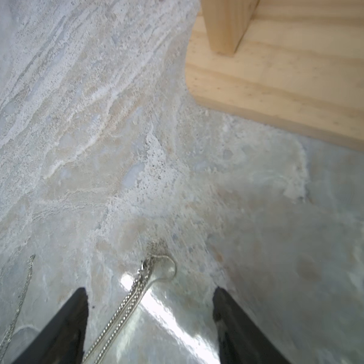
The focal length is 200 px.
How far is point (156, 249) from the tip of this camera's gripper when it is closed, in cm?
3.0

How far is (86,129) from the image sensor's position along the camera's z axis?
153 mm

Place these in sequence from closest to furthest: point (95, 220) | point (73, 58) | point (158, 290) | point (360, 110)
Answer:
1. point (360, 110)
2. point (158, 290)
3. point (95, 220)
4. point (73, 58)

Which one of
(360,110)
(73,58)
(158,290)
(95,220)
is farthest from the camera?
(73,58)

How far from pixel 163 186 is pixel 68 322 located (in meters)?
0.08

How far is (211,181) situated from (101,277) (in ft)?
0.31

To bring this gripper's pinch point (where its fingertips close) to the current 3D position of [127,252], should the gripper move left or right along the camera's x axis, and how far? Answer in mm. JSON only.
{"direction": "left", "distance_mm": 22}

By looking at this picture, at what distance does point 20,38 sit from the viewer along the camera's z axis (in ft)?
0.66

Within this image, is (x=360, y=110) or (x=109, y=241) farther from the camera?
(x=109, y=241)

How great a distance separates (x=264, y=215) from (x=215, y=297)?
4.2 cm

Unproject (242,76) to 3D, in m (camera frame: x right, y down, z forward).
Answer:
(0.028, -0.047, 0.103)

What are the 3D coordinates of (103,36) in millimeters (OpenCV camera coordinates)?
(-64, -110, 157)

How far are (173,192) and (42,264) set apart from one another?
0.13m

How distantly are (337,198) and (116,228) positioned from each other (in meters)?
0.12

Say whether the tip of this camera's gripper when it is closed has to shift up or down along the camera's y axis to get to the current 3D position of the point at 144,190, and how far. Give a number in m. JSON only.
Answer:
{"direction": "up", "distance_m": 0.045}

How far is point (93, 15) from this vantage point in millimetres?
164

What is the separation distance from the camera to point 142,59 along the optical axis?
0.463 ft

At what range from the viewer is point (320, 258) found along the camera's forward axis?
0.313 ft

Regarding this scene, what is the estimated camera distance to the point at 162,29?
13.8 centimetres

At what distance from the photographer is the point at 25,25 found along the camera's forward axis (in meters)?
0.20

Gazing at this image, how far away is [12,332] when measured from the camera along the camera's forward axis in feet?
0.51

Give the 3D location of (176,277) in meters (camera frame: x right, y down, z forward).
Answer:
(-0.004, 0.049, 0.114)

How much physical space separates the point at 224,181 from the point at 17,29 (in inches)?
10.96

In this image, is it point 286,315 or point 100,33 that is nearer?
point 286,315

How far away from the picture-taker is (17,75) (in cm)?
19.7

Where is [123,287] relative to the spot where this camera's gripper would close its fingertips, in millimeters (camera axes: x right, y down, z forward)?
(-25, 11, 31)
